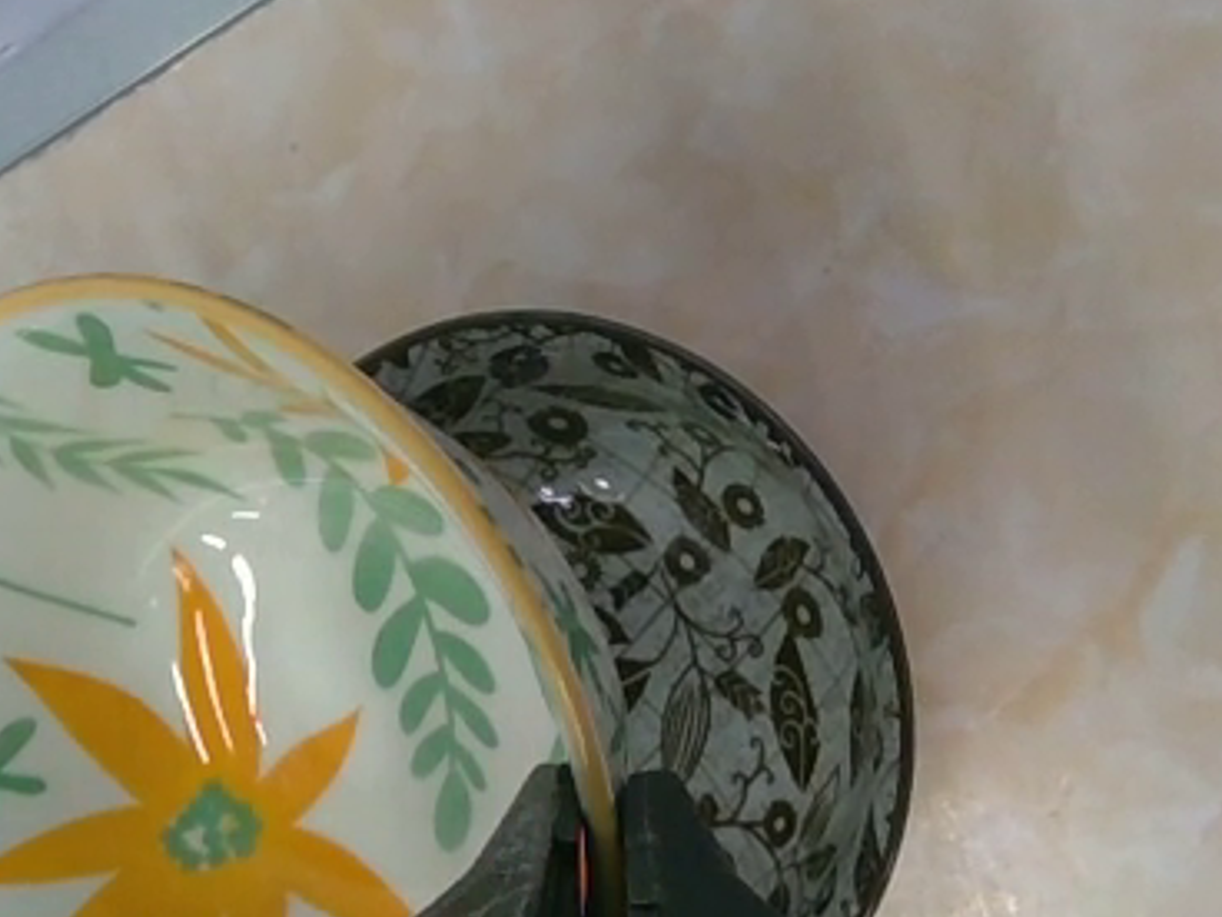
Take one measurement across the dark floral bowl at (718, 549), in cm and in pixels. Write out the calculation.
Actual size ≈ 9.4 cm
Edges: (524, 312), (890, 866)
Size in pixels = √((890 - 524)² + (866 - 312)²) = 664 px
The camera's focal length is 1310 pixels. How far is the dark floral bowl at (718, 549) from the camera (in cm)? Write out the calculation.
Depth = focal length × actual size / size in pixels = 1310 × 9.4 / 664 = 18.5 cm
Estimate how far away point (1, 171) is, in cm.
29.5
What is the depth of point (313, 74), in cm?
25.8
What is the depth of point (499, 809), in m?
0.172
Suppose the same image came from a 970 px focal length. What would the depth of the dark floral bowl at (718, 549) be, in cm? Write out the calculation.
Depth = focal length × actual size / size in pixels = 970 × 9.4 / 664 = 13.7 cm
